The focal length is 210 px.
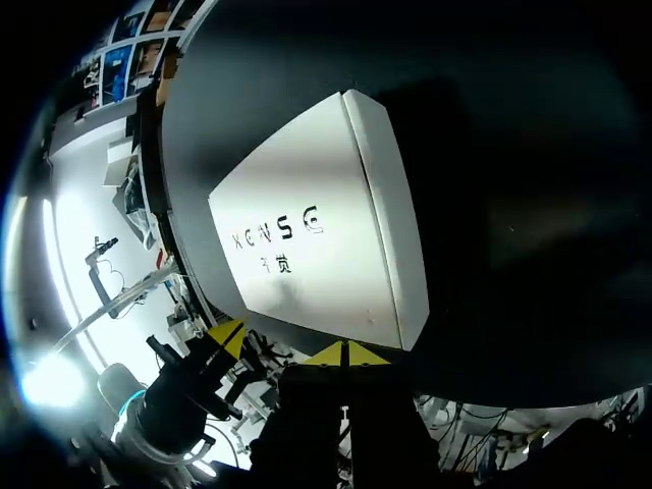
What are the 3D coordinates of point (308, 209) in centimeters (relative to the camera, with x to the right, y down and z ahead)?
(-1.6, -2.5, 10.3)

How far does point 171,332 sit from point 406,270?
3417 mm

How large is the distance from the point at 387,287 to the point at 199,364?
22.0 cm

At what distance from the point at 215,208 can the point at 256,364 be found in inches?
98.62

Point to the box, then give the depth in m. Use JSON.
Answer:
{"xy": [317, 246], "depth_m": 0.112}

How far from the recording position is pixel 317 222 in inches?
4.09

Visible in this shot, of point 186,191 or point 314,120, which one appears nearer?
point 314,120

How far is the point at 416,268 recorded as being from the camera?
0.364ft

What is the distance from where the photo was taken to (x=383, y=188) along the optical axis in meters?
0.085

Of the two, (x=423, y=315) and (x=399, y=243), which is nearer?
(x=399, y=243)

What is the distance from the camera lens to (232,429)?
2.184m

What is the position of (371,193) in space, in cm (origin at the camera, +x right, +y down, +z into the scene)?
(1.2, -2.7, 8.2)

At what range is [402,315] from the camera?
10.4 centimetres

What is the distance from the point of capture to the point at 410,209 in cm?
10.5

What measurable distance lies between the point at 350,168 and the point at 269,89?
154 millimetres

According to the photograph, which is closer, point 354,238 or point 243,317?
point 354,238

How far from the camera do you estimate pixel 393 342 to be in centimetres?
11.5

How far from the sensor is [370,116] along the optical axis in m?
0.081
